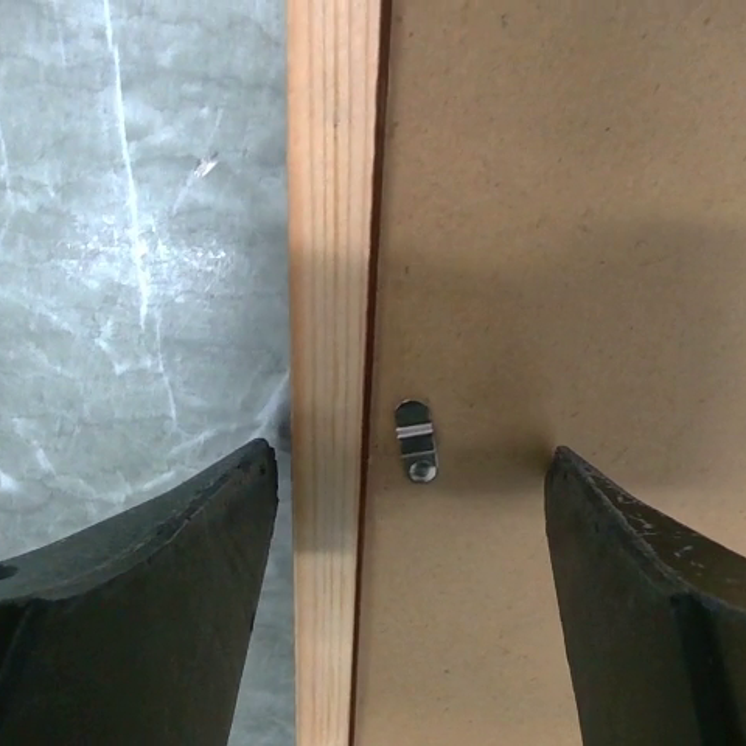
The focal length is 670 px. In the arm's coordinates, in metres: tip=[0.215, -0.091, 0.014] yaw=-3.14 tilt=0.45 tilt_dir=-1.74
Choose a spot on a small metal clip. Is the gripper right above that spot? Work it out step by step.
Small metal clip: pixel (414, 428)
Spot straight below the gripper: (410, 450)
Gap right in the picture ≈ 0.001 m
Gap up in the picture ≈ 0.006 m
Picture right, in the arm's axes = (cos(yaw), sin(yaw)) = (cos(-3.14), sin(-3.14)) = (-1.000, -0.002)
Picture up, in the arm's axes = (-sin(yaw), cos(yaw)) = (0.002, -1.000)
Move = gap right × picture right + gap up × picture up = 0.001 × (-1.000, -0.002) + 0.006 × (0.002, -1.000) = (-0.001, -0.006) m
New position = tip + move = (0.215, -0.091) + (-0.001, -0.006) = (0.214, -0.097) m
Distance to move = √((-0.001)² + (-0.006)²) = 0.006 m
Lined up (within 0.02 m)? 0.006 < 0.02, so yes
